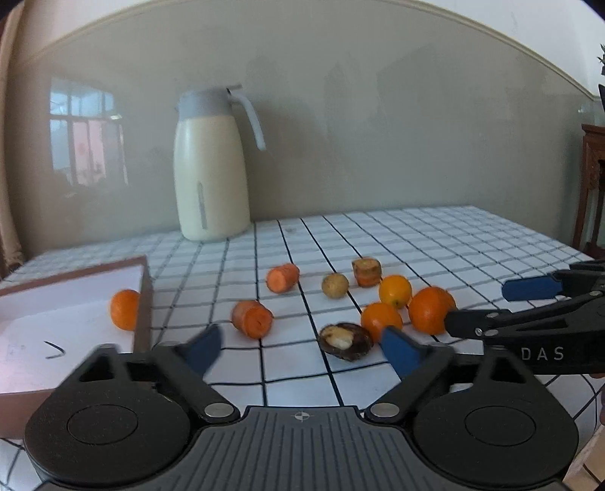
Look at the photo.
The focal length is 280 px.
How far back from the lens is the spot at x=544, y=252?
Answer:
13.9 inches
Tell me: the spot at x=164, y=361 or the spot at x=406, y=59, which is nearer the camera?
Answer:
The spot at x=164, y=361
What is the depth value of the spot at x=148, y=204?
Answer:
21.0 inches
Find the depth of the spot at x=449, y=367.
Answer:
3.1 inches
